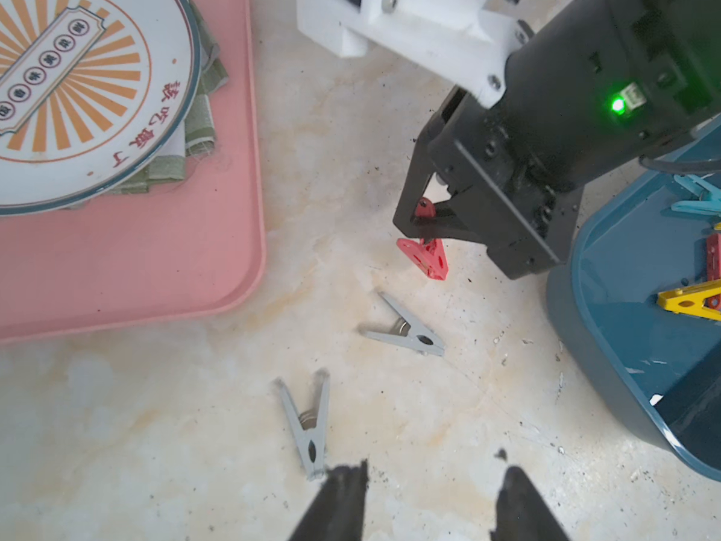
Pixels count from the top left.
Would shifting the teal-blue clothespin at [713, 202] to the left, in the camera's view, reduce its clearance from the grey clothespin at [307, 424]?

Yes.

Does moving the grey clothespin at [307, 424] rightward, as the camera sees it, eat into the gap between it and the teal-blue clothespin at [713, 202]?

Yes.

